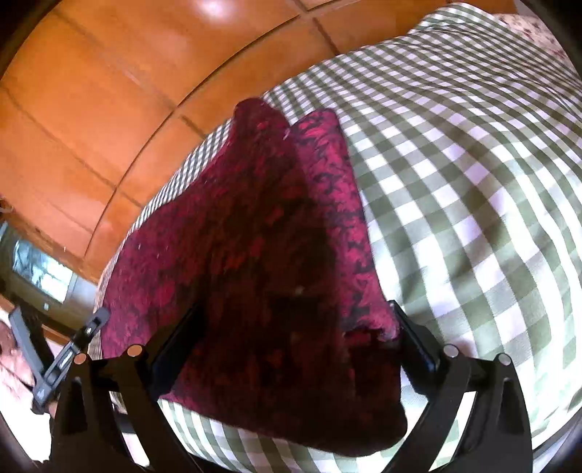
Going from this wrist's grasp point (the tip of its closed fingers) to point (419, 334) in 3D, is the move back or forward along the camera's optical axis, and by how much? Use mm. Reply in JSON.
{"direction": "back", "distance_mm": 48}

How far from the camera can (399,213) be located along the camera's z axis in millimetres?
135

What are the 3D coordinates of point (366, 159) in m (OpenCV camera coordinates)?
(0.065, -0.073, 0.174)

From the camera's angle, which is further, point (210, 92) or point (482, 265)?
point (210, 92)

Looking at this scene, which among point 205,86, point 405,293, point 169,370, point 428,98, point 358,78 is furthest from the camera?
point 205,86

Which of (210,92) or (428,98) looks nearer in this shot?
(428,98)

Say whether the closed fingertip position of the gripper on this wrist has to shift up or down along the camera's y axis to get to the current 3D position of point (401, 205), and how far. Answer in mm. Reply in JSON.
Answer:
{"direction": "up", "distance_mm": 64}

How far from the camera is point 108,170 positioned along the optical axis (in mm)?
525

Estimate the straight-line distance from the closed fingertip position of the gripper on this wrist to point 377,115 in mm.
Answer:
206

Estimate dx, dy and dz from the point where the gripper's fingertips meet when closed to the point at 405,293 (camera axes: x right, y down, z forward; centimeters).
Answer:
(6.3, -1.0, -1.8)

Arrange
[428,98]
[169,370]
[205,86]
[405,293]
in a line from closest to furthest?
[169,370]
[405,293]
[428,98]
[205,86]

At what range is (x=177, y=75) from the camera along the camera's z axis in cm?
36.8

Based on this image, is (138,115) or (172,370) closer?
(172,370)

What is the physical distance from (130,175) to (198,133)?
11.26 inches

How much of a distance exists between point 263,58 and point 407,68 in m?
0.321

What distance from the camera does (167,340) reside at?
84 mm

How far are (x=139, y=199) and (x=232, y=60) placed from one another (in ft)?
1.807

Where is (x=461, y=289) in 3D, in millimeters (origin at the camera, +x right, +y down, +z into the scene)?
(90, 24, 91)

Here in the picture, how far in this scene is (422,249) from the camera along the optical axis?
11.5 cm

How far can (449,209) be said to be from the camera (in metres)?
0.113

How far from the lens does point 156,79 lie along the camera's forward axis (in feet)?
1.177

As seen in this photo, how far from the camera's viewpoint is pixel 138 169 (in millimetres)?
556

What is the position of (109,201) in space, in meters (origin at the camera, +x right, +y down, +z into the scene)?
(-0.674, -0.163, 0.620)

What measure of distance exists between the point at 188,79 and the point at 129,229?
64.2 centimetres

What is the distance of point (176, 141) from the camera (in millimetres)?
517

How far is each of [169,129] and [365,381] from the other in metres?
0.656
